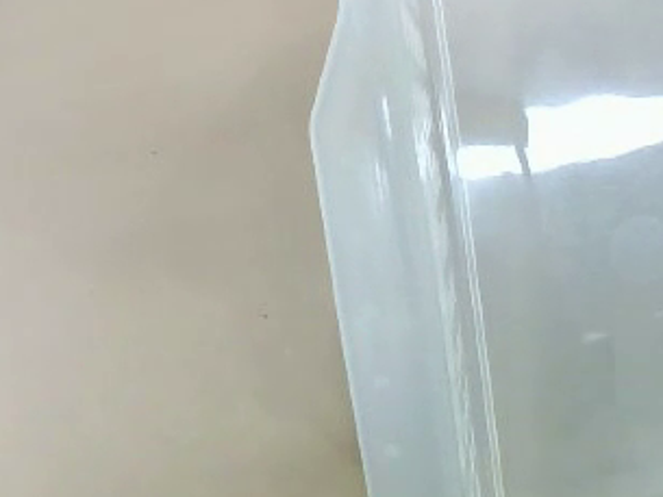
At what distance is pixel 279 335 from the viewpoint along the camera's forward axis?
0.206 metres

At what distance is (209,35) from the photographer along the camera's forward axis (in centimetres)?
20.0

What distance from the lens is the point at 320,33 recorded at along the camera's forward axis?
7.60 inches

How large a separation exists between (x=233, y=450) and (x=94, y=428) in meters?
0.044

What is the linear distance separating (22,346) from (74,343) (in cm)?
1.9

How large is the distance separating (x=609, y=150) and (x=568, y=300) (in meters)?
0.039

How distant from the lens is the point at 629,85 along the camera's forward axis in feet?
0.586

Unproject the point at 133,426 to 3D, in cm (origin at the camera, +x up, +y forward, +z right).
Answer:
(-5.0, 21.9, -5.8)

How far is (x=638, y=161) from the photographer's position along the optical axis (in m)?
0.181

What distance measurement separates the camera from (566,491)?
194 mm

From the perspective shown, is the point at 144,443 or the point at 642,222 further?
the point at 144,443

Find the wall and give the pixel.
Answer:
(401, 298)

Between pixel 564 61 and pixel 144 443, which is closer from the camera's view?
pixel 564 61

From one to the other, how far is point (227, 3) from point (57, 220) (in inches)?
2.99

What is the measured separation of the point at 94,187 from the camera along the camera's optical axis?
211 mm

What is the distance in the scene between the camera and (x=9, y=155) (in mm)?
216

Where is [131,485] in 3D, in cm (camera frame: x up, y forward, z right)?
(-6.8, 22.2, -6.1)
